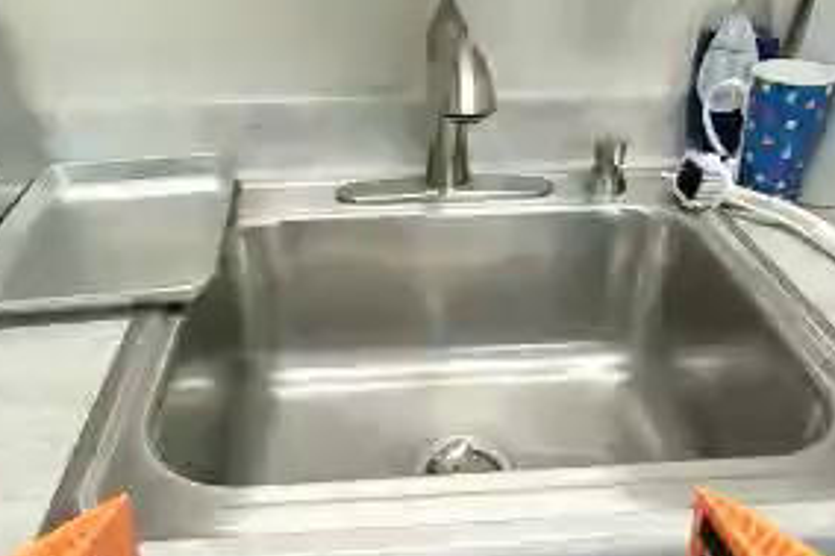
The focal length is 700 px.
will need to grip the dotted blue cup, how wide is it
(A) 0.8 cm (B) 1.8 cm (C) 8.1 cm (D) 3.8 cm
(C)
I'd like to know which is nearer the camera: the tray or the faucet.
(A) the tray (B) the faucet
(B)
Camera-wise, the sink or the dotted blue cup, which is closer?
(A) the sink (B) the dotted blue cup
(B)
